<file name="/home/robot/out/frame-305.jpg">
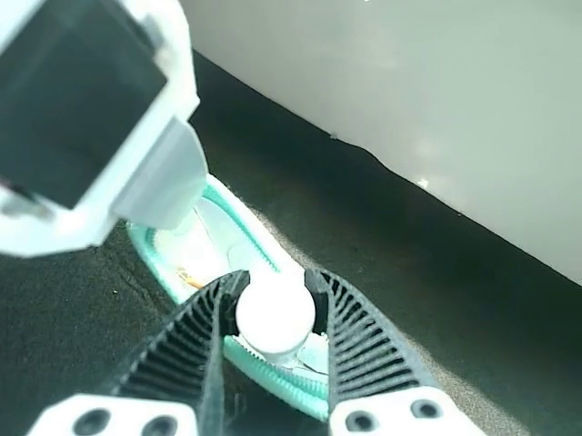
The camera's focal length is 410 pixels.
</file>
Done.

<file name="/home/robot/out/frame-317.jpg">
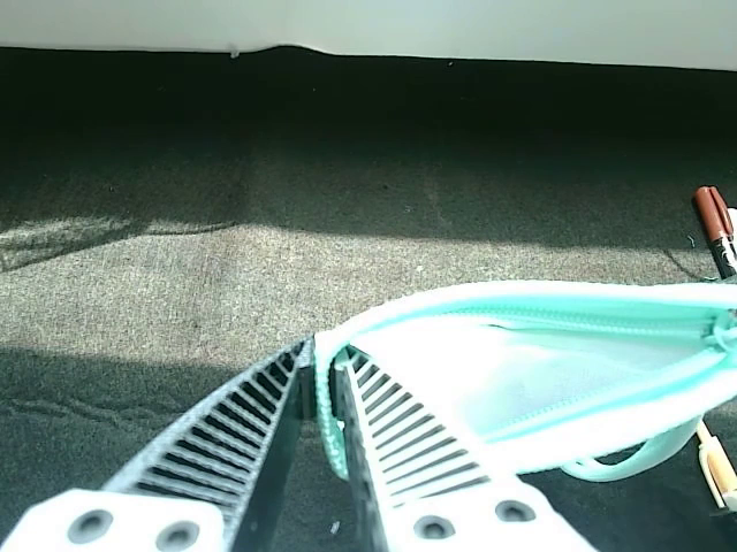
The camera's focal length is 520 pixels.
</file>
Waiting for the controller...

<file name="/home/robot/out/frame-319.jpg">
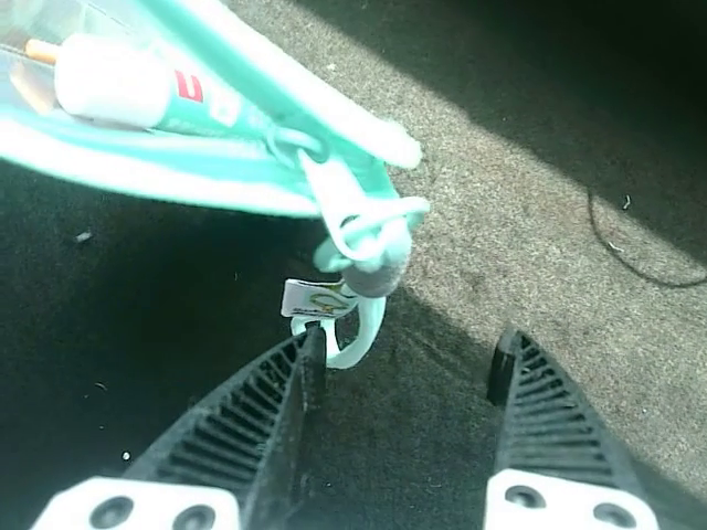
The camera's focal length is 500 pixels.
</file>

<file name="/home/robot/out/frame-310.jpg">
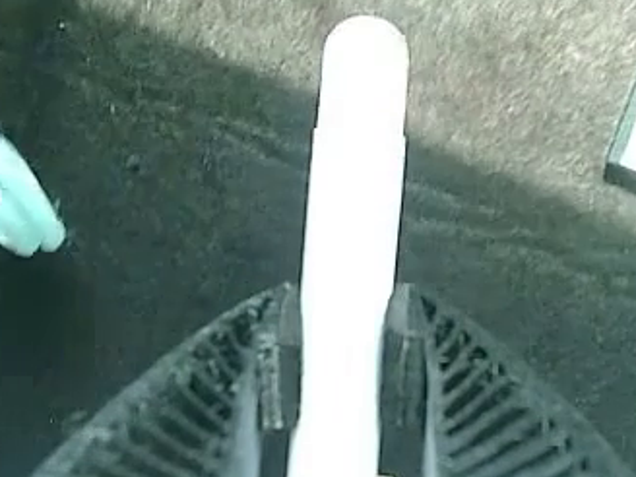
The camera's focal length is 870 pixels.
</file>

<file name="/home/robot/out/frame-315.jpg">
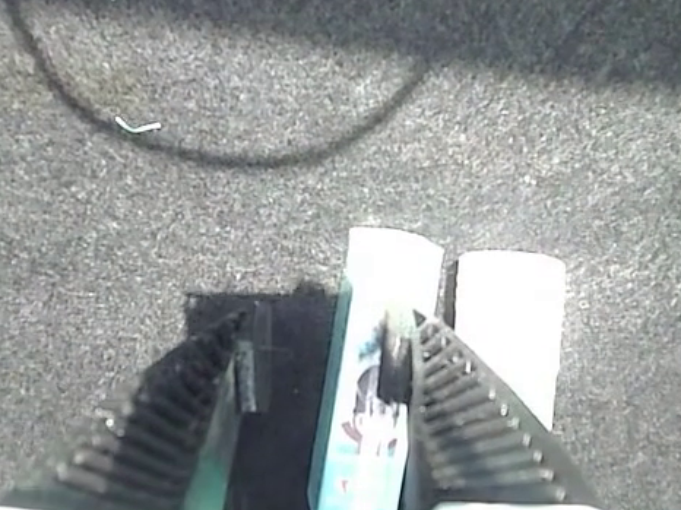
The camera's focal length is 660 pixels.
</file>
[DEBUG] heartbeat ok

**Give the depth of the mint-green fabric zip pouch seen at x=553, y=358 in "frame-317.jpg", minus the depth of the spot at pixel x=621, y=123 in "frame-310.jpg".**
-3.9 inches

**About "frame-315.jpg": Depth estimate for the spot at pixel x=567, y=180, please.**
5.2 inches

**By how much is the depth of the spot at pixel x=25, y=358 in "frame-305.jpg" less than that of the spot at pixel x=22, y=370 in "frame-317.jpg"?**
1.5 inches

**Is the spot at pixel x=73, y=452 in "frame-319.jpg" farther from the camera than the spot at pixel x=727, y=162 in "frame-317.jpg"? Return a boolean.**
False

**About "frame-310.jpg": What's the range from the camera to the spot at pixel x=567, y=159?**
10.4 inches

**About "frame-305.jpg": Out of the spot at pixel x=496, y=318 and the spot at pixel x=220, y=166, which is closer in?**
The spot at pixel x=496, y=318

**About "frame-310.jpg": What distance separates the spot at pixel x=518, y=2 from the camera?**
10.2 inches

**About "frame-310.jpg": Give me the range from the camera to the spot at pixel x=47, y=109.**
10.6 inches

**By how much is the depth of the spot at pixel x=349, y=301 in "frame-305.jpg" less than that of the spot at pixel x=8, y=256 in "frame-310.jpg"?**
6.1 inches

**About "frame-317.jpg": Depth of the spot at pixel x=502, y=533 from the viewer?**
3.0 inches

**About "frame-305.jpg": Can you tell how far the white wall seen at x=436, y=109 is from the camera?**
16.5 inches

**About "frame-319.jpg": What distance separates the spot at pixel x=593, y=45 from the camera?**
12.0 inches

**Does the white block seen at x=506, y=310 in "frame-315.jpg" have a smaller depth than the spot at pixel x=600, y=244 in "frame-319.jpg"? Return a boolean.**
True

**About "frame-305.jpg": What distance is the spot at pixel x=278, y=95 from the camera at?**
21.3 inches

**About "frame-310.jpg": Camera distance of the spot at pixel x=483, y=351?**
4.8 inches

